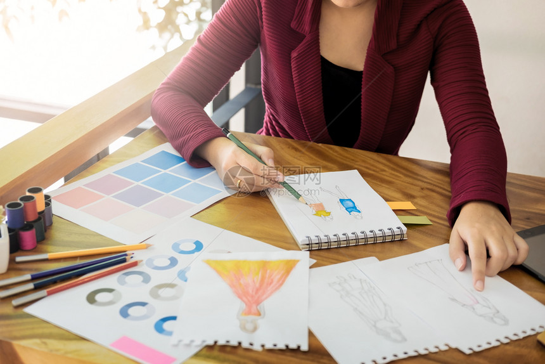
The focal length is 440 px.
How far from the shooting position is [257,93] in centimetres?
176

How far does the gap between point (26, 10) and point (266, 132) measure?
1.01 metres

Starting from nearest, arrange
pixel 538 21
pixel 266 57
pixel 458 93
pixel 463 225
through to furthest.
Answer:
pixel 463 225 → pixel 458 93 → pixel 266 57 → pixel 538 21

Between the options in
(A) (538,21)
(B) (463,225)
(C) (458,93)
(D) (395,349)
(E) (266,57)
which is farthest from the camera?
(A) (538,21)

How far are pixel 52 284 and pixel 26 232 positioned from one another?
11 cm

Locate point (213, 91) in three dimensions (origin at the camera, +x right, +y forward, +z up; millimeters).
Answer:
(-154, 1150, 237)

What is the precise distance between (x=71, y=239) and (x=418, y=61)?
0.87 m

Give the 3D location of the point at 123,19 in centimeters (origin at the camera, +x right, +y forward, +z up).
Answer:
(-60, 177, 65)

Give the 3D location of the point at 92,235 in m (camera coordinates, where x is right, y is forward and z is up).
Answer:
(-0.29, 0.71, -0.09)

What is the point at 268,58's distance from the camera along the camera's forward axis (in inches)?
47.1

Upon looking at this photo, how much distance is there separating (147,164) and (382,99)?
589 mm

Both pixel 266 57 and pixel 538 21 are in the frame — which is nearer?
pixel 266 57

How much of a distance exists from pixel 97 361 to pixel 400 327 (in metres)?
0.37

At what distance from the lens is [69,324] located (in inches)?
21.0

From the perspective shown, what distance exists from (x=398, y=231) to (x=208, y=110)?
150cm

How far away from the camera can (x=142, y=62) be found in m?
1.88

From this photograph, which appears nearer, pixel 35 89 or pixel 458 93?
pixel 458 93

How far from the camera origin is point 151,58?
74.2 inches

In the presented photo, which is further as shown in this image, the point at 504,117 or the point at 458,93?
the point at 504,117

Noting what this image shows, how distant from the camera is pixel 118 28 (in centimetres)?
176

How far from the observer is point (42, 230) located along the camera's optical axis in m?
0.68

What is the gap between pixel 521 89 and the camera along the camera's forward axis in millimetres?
1748

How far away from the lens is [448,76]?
104cm
